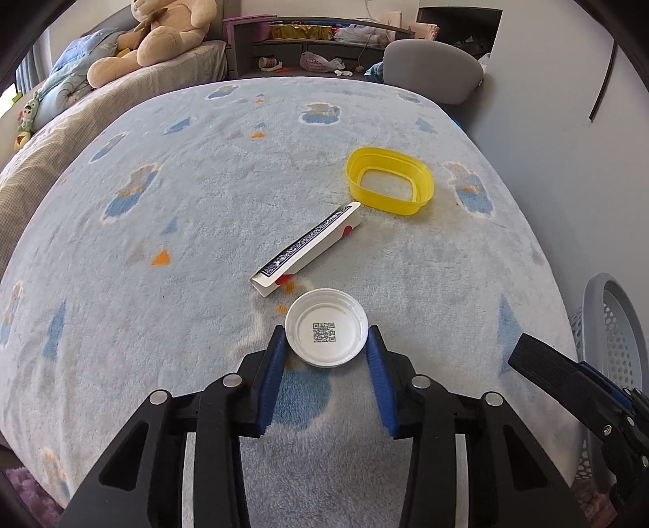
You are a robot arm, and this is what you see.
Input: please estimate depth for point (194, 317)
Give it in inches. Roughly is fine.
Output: 5 inches
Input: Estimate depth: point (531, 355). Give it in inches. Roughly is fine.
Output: 4 inches
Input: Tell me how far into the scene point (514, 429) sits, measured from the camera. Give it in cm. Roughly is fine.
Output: 5 centimeters
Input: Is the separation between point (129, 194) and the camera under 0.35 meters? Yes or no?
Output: yes
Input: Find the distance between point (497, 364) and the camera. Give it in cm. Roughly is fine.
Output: 12 centimeters
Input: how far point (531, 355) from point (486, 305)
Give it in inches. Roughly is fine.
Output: 2 inches
